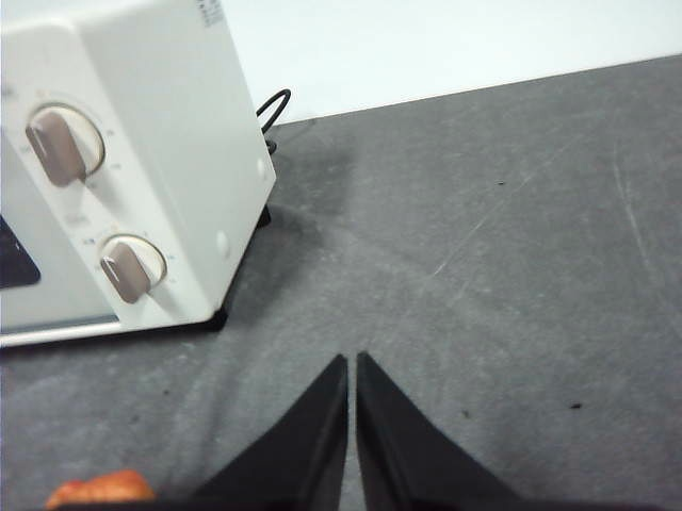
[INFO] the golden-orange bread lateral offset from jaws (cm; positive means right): -10
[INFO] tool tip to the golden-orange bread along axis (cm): 6
